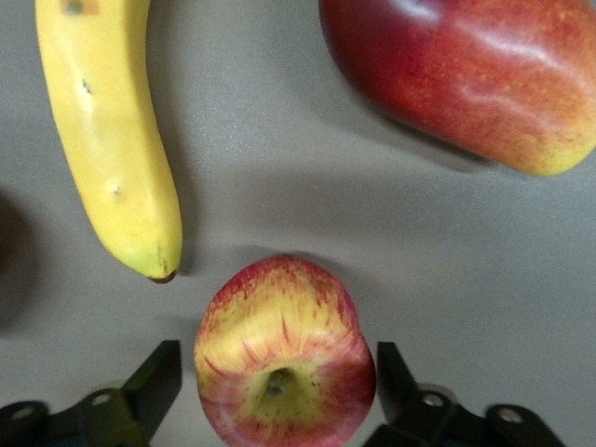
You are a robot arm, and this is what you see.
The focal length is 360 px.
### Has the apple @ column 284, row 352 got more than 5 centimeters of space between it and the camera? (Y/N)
Y

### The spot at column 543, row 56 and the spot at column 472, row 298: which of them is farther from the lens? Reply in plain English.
The spot at column 472, row 298 is the more distant one.

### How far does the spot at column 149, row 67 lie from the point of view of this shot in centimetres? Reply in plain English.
I'd estimate 16.2 centimeters.

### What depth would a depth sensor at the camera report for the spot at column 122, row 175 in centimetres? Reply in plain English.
About 13.7 centimeters.

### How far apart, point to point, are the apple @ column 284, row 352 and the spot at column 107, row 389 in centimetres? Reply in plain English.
Straight line: 5.6 centimeters.

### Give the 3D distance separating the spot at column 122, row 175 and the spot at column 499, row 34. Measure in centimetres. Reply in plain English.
My estimate is 13.8 centimeters.

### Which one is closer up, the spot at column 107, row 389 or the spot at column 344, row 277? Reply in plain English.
The closer one is the spot at column 107, row 389.

